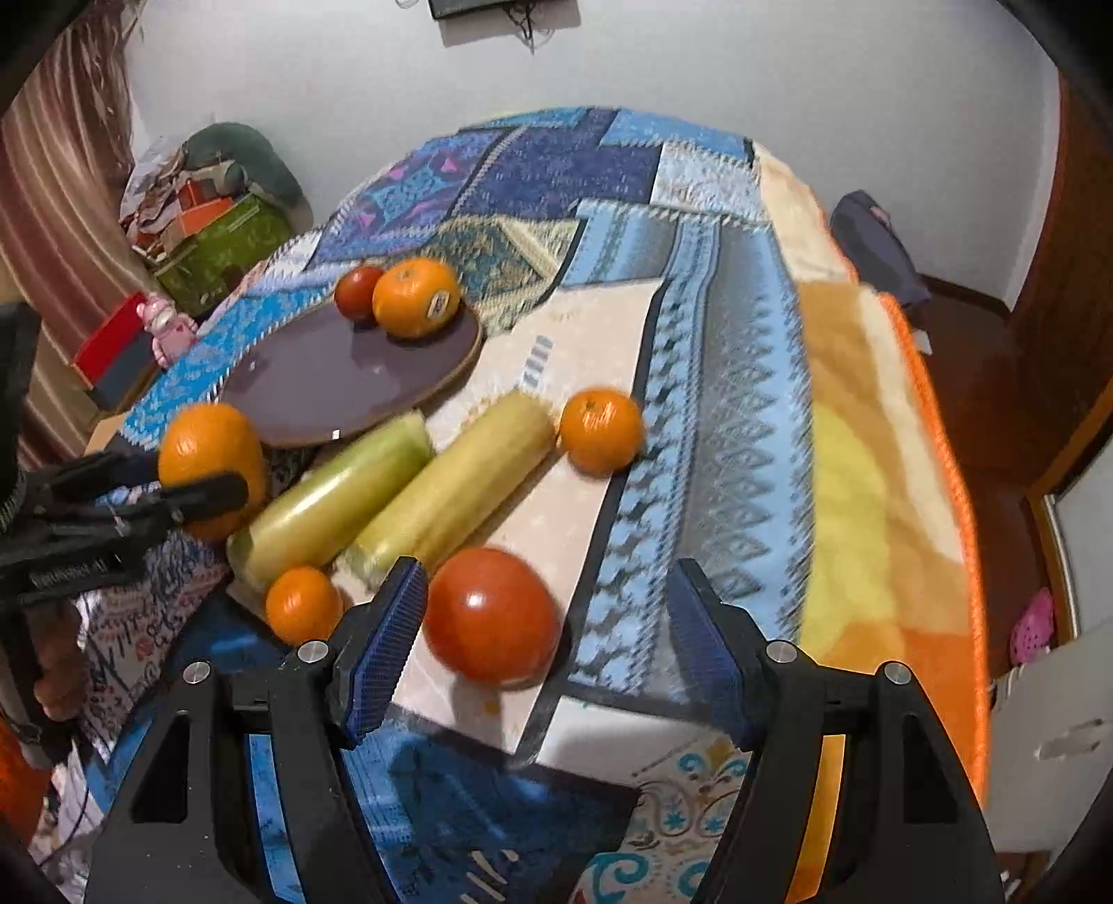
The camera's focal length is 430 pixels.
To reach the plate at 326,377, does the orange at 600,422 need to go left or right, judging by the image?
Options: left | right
left
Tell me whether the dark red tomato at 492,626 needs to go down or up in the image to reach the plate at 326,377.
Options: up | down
up
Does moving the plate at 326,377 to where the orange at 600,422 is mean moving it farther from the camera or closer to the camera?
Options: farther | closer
closer
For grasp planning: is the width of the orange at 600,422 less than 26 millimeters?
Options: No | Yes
No
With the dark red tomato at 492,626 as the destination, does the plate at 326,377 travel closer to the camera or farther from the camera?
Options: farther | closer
closer
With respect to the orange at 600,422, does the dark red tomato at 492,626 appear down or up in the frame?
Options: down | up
down
